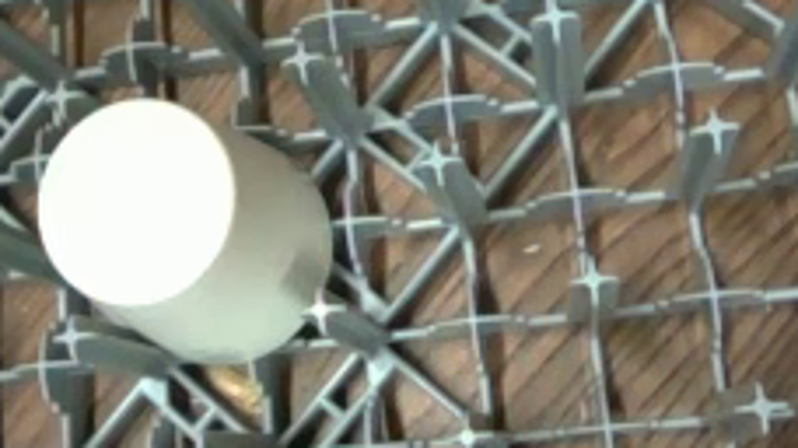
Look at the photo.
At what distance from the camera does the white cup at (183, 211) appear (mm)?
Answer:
304 millimeters
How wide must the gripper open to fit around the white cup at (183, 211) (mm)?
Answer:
61 millimeters
